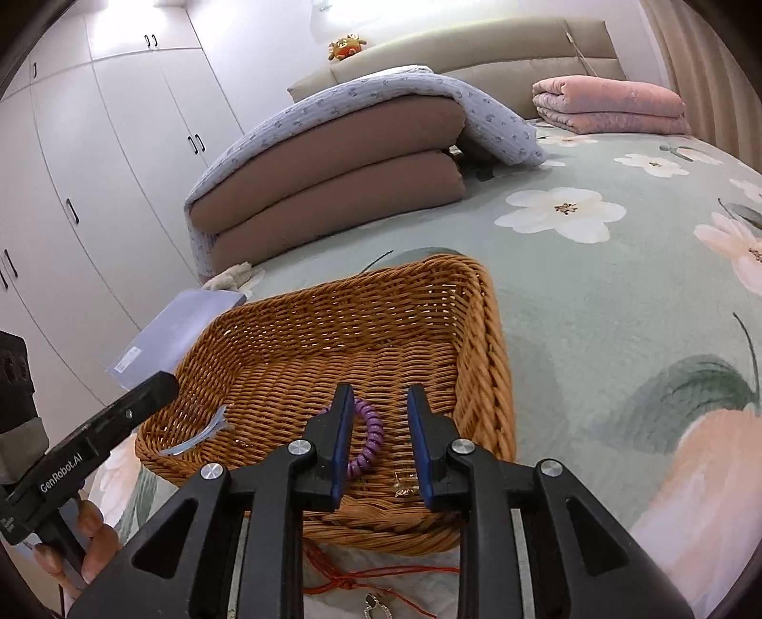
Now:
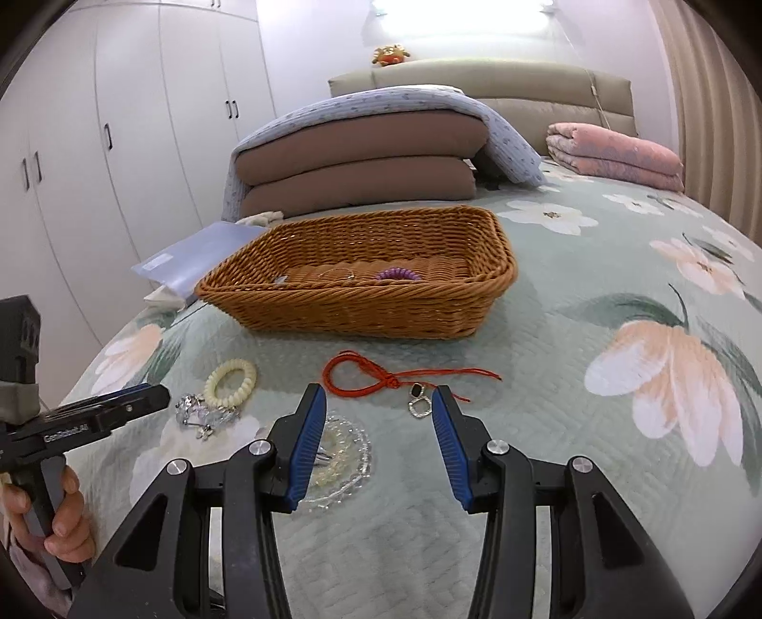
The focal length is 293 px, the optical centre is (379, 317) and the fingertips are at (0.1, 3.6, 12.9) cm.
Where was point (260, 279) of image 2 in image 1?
[210, 395]
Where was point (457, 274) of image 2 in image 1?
[438, 385]
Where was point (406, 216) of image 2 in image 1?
[358, 289]
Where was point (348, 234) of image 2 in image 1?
[292, 320]
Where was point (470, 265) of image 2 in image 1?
[457, 360]
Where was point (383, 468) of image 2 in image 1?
out of view
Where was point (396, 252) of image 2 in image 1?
[356, 341]
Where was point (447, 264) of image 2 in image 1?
[425, 360]
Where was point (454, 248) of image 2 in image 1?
[434, 325]
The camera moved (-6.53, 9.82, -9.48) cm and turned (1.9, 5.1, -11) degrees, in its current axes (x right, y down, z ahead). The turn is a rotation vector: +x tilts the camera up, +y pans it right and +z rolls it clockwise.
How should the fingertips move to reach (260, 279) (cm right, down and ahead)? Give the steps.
Match in image 1: (210, 395)
Lens distortion: too large to triangulate
Estimated depth ~ 32.8 cm
Right of the camera ~ -14.2 cm
Down from the camera ~ -4.6 cm
Offset = (right, down, depth) - fingertips = (-14.2, -4.6, 32.8) - (0.1, 3.6, 12.9) = (-14.3, -8.2, 19.9) cm
If I closed now, would that point be between the fingertips? no
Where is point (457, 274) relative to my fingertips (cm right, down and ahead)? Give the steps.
Match in image 1: (438, 385)
Lens distortion: small
Without the rotation = (438, 385) rotated by (-1.9, -5.1, 11) degrees = (397, 402)
Disparity in y = 402 - 274 = 128 px
Pixels from centre = 402 - 317 = 85 px
Depth = (focal length * move down - pixels from centre * move ahead) / disparity = (293 * 9.82 - 85 * (-9.48)) / 128 = (2877.26 - (-805.8)) / 128 = 3683.06 / 128 = 28.8 cm
Right of the camera ~ 7.9 cm
Down from the camera ~ -4.4 cm
Offset = (right, down, depth) - fingertips = (7.9, -4.4, 28.8) - (0.1, 3.6, 12.9) = (7.8, -8.0, 15.9) cm
If I closed now, would that point be between the fingertips? no
